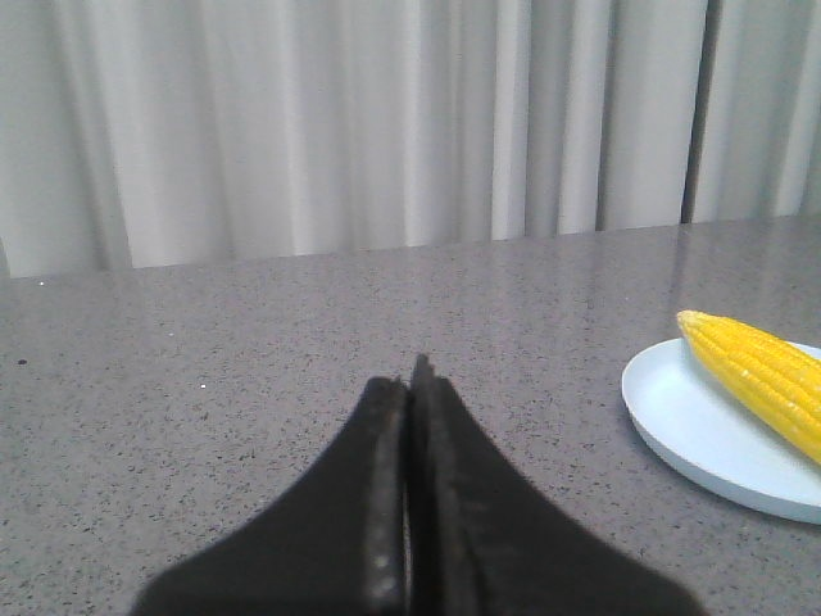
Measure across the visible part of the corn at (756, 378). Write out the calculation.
Physical size ≈ 5.0 cm
Opposite edges: (740, 400), (786, 341)
Apparent size = √((786 - 740)² + (400 - 341)²) = 75 px
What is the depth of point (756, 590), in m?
0.287
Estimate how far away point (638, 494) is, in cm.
34.8
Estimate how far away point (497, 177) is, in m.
0.749
